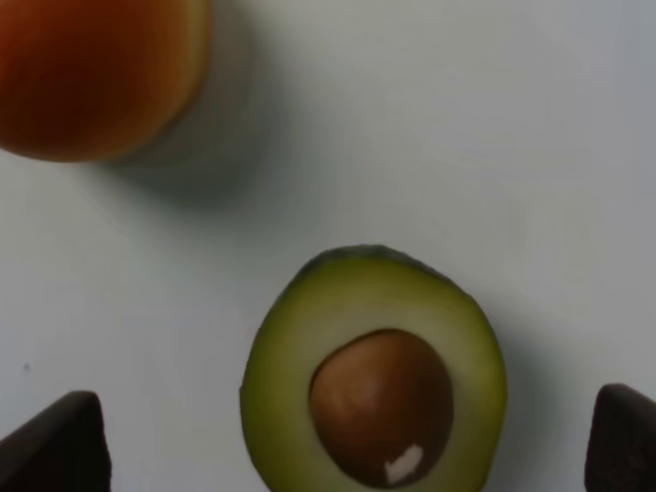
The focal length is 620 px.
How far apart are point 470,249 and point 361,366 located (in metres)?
0.06

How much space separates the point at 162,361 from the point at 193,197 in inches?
2.28

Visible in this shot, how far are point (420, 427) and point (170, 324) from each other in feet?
0.31

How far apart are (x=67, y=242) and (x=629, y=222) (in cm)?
17.1

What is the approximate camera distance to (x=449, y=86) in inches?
6.88

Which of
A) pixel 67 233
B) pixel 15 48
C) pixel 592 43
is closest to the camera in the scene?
pixel 15 48

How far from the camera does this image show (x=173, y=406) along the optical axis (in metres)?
0.21

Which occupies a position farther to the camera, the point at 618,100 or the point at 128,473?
the point at 128,473

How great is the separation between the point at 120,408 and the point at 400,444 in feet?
0.37

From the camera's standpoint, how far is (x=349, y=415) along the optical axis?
0.503 feet

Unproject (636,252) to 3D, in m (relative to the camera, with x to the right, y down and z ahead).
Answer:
(0.088, 0.001, 0.181)

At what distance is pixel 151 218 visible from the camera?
0.20 meters

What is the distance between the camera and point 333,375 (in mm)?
158

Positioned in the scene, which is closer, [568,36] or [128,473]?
[568,36]

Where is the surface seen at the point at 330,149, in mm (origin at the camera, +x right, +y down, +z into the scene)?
(0, -29, 184)

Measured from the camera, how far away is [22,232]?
0.20 m

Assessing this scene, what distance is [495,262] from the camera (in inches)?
7.35

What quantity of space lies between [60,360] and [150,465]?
1.90 inches

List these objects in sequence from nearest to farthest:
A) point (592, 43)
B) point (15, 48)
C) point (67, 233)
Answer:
point (15, 48) < point (592, 43) < point (67, 233)

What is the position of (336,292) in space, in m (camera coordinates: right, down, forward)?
(0.002, 0.011, 0.157)

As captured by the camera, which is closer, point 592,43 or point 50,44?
point 50,44

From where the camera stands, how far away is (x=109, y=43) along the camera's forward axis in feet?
0.44

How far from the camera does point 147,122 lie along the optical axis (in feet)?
0.50
